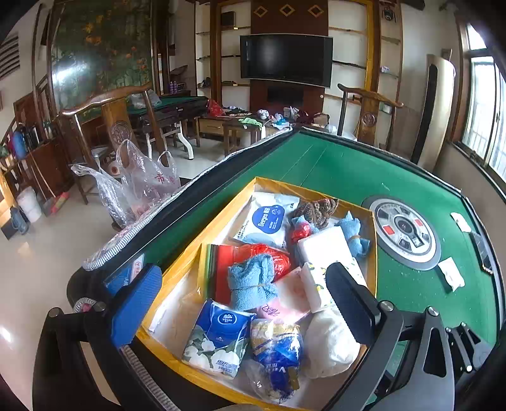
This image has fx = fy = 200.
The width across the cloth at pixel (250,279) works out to 1.7 inches.
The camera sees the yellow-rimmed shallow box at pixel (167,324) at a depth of 7.0 inches.
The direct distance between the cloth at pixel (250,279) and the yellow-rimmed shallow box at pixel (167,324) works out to 4.4 inches.
